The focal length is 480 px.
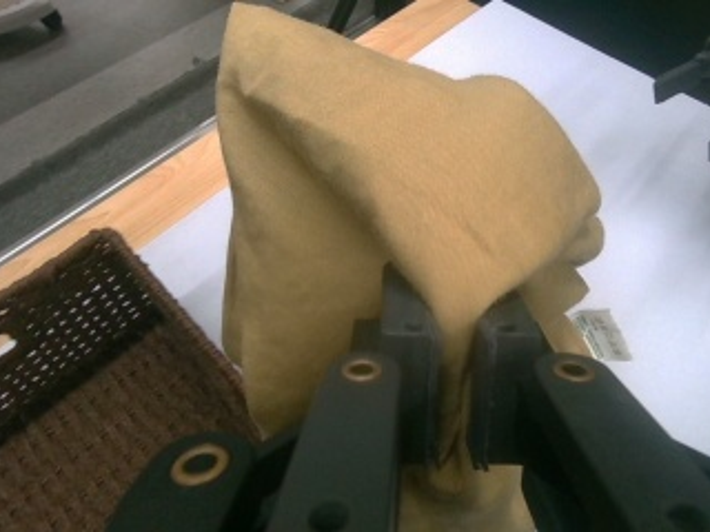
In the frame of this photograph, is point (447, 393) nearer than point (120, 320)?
Yes

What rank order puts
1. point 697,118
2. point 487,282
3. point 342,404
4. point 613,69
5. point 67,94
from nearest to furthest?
point 342,404, point 487,282, point 697,118, point 613,69, point 67,94

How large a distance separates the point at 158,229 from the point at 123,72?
127.7cm

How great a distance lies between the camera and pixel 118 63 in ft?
5.100

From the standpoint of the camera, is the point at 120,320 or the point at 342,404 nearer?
the point at 342,404

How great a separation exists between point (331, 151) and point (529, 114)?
0.043 meters

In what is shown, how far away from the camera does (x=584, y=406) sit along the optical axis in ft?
0.205

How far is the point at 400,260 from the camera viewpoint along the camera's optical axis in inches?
3.48

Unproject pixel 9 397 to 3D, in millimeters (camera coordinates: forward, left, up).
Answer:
(376, 255, -98)

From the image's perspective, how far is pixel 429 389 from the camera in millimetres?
81

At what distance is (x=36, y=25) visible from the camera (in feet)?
5.418

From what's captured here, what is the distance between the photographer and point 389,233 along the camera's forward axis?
0.088 m

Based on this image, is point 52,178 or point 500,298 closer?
point 500,298

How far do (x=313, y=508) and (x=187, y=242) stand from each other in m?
0.461

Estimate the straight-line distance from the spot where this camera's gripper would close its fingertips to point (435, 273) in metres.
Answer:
0.028

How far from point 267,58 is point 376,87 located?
22mm

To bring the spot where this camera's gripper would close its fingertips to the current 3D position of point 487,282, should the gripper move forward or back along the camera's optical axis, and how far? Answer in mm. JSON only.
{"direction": "back", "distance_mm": 26}

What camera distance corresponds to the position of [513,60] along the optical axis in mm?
613

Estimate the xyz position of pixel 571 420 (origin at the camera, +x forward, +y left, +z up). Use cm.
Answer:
(6.0, -2.8, -2.0)

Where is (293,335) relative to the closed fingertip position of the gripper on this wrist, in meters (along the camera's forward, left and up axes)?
(0.001, 0.032, -0.009)

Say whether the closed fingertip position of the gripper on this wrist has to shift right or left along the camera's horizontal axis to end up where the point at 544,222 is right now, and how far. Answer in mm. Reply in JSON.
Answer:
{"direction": "right", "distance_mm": 19}

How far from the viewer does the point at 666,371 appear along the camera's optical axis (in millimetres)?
398

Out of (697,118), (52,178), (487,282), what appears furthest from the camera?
(52,178)

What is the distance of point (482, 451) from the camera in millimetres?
81

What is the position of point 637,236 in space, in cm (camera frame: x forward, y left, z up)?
(47.0, -29.0, 3.1)

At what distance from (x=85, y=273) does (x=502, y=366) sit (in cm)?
34.6

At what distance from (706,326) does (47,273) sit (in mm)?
534
